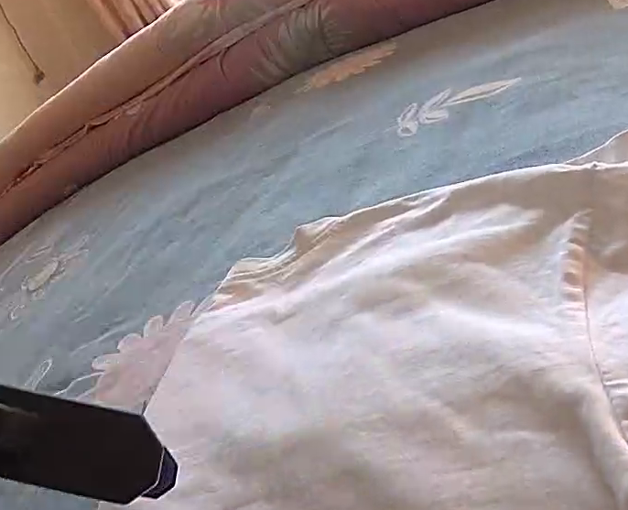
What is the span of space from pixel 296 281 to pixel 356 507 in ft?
0.522

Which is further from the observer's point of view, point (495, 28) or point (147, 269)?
point (495, 28)

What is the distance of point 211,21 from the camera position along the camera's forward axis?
41.21 inches

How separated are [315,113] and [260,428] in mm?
543

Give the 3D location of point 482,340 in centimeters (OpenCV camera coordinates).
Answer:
(5.3, 2.6, 21.1)

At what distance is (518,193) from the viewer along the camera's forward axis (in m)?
0.277

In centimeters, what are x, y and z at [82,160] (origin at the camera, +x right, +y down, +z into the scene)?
(-43.3, -18.9, 123.2)

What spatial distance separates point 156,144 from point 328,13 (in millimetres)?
377

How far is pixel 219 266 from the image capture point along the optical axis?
18.97 inches

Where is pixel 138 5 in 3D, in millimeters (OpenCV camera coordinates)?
(-643, -920, 2315)

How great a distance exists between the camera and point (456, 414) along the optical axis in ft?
0.635

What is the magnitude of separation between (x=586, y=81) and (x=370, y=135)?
18.9cm

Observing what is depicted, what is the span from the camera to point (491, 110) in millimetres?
476

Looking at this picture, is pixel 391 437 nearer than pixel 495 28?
Yes

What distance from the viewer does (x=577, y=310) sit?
0.678 feet

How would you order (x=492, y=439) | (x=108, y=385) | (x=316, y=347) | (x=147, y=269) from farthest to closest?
(x=147, y=269), (x=108, y=385), (x=316, y=347), (x=492, y=439)

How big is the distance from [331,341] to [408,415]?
0.062 meters

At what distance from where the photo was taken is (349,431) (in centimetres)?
21.1

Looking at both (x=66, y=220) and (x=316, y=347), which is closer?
(x=316, y=347)

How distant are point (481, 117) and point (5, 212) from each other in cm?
118.0

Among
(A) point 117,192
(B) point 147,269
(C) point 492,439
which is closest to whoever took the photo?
(C) point 492,439

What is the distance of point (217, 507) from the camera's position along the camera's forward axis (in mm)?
217

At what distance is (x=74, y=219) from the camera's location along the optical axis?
1014 millimetres
